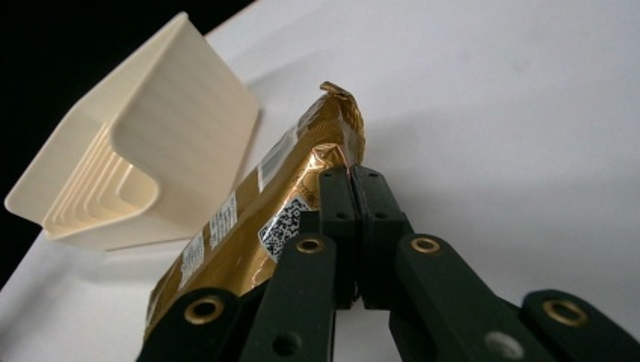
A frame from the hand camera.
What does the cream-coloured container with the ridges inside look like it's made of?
It looks like it is made of plastic.
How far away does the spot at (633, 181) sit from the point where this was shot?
Approx. 0.107 meters
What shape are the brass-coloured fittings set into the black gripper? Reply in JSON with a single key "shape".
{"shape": "round"}
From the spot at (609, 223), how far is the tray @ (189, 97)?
Approx. 0.221 meters
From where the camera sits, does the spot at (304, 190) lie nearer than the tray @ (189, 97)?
Yes
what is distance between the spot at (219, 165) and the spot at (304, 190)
Approx. 0.137 meters
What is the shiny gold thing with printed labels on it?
A wrapped packet
